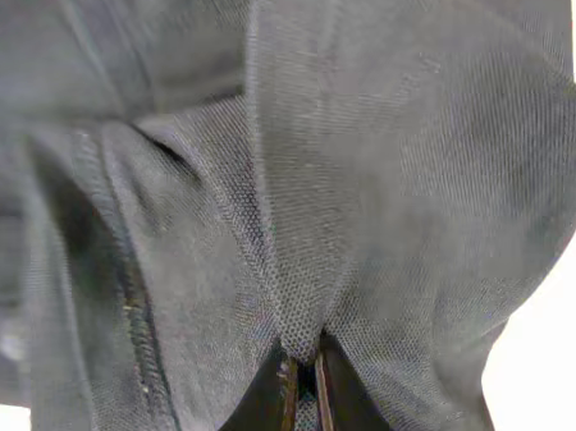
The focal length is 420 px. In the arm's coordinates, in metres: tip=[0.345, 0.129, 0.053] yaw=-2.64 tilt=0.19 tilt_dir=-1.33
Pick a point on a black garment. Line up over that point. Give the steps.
Black garment: at (245, 160)
Spot straight below the gripper: (306, 255)
Offset right in the picture ≈ -0.019 m
Offset up in the picture ≈ 0.038 m
Picture right, in the arm's axes = (cos(yaw), sin(yaw)) = (cos(-2.64), sin(-2.64)) = (-0.877, -0.481)
Picture up, in the arm's axes = (-sin(yaw), cos(yaw)) = (0.481, -0.877)
Move = offset right * picture right + offset up * picture up = -0.019 * (-0.877, -0.481) + 0.038 * (0.481, -0.877) = (0.035, -0.024) m
New position = tip + move = (0.345, 0.129) + (0.035, -0.024) = (0.380, 0.105) m
Distance to move = sqrt(0.035^2 + (-0.024)^2) = 0.042 m
Lined up already (within 0.02 m)? 0.042 >= 0.02, so no
